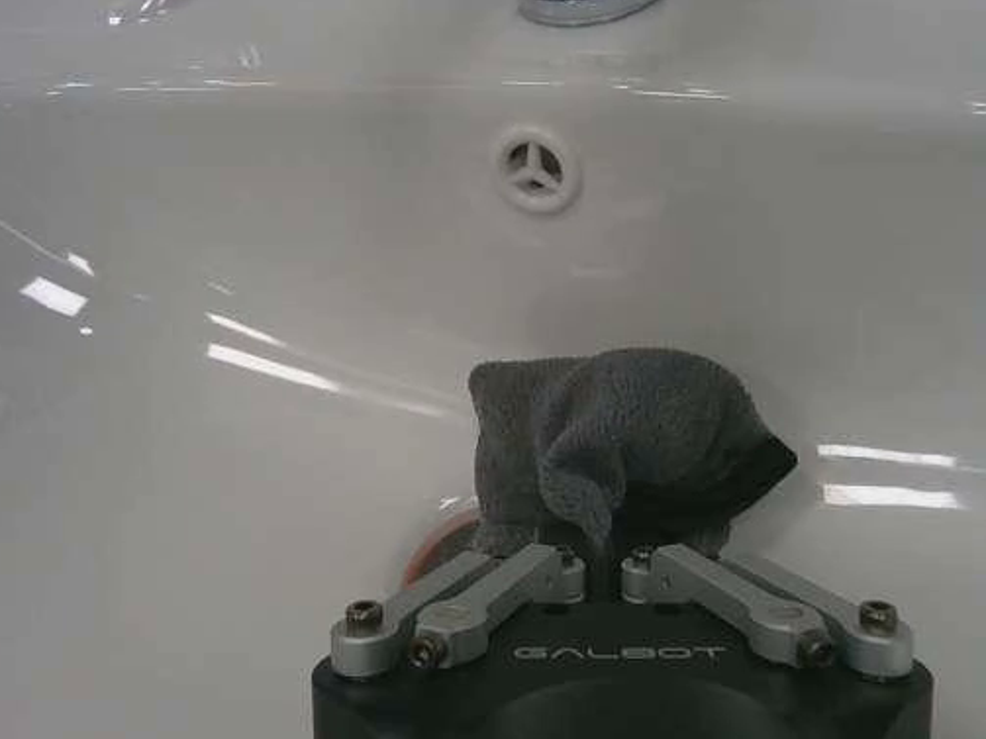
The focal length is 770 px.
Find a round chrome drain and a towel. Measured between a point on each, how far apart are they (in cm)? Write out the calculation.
Round chrome drain: at (536, 167), depth ≈ 23.4 cm
Towel: at (592, 473), depth ≈ 18.2 cm
Difference in the image plane ≈ 8.7 cm
Depth difference = 23.4 − 18.2 = 5.2 cm
Total distance = √(difference in the image plane² + depth difference²) = √(8.7² + 5.2²) = 10.1 cm
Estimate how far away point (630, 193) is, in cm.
22.8
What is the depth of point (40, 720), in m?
0.258
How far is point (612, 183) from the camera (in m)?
0.228
